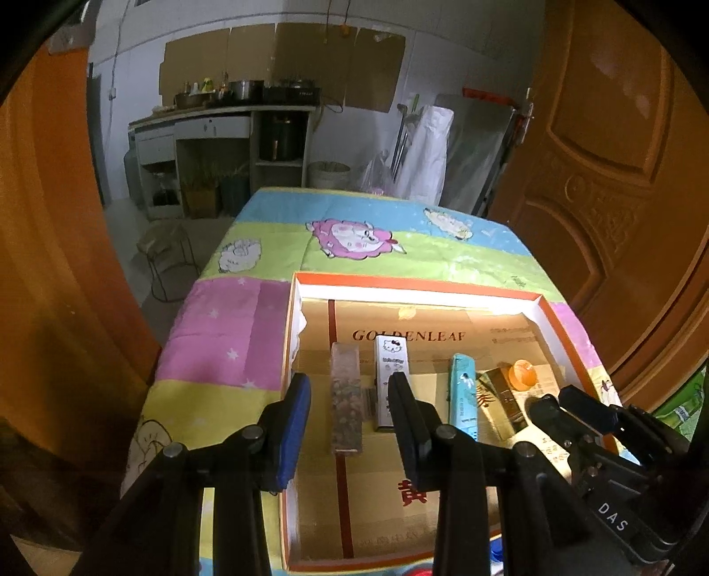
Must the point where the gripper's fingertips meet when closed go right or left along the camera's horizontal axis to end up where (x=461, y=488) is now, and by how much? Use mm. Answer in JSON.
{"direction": "right", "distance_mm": 28}

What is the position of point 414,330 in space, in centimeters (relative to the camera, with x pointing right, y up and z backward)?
(5.9, -2.0, -25.2)

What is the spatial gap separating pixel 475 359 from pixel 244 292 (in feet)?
0.767

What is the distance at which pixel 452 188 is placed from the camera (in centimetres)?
143.9

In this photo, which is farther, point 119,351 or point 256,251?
point 256,251

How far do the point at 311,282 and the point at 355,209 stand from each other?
23.5 cm

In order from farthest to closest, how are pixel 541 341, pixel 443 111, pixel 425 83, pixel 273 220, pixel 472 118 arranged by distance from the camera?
pixel 425 83
pixel 472 118
pixel 443 111
pixel 273 220
pixel 541 341

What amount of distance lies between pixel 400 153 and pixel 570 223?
4.152ft

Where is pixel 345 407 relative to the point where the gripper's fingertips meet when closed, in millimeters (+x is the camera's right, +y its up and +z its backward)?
(-4, -28, -35)

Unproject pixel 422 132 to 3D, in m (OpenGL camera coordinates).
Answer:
(0.356, 0.892, -1.125)

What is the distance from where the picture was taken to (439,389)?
0.205 metres

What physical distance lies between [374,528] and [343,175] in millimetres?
1774

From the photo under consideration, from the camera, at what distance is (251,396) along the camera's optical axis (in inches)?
7.21

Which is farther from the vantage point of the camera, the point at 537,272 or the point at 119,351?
the point at 537,272

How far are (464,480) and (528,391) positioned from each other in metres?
0.217

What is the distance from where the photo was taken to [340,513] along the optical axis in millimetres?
135

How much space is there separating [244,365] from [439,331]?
0.180 meters

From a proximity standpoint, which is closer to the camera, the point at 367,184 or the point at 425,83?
the point at 367,184

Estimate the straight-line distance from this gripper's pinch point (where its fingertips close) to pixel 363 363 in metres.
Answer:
0.086

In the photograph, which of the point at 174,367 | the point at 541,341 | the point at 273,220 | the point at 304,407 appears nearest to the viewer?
the point at 304,407

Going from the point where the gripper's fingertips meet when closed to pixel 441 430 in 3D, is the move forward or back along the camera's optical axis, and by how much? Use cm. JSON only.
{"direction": "back", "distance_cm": 5.3}

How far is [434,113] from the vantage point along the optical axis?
1.024m

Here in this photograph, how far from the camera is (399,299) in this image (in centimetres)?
27.1

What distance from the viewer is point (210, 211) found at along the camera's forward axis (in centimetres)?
152.4

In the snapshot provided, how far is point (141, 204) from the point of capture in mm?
1475

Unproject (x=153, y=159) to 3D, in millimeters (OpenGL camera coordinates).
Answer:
(-1263, 956, -1192)

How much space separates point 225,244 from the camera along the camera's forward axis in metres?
0.313
